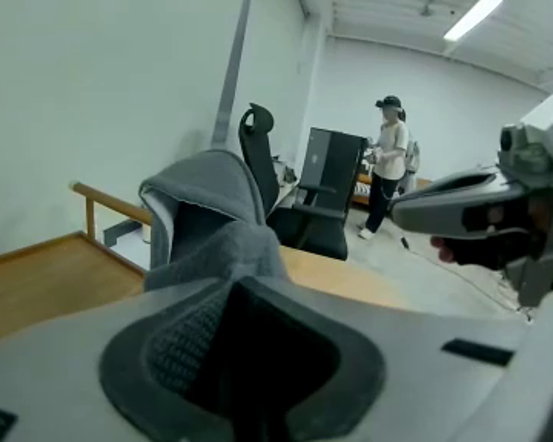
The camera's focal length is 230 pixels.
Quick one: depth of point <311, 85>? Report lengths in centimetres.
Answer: about 256.2 centimetres
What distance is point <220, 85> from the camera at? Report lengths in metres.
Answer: about 1.133 metres
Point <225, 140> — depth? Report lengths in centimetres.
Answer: about 137.4 centimetres
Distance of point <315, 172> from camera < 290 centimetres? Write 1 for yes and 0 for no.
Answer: 1
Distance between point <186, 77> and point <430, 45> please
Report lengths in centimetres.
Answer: about 388.5 centimetres
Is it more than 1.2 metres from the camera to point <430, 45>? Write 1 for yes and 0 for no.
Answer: 1
